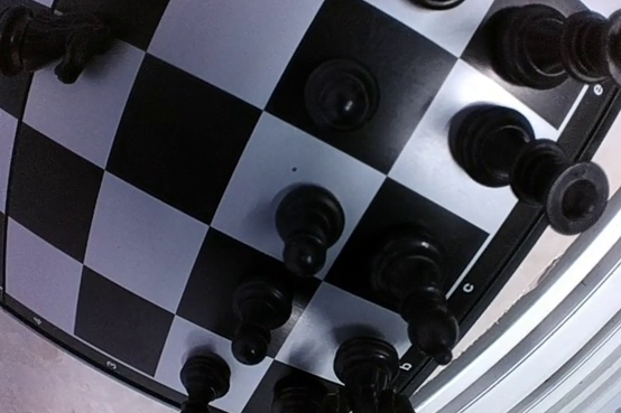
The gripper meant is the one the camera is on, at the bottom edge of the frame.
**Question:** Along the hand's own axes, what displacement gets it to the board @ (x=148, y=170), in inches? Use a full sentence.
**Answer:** Relative to the jaws and in their own frame, the board is 2.1 in left, 2.3 in up and 0.8 in forward.

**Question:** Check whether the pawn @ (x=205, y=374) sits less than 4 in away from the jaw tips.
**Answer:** yes

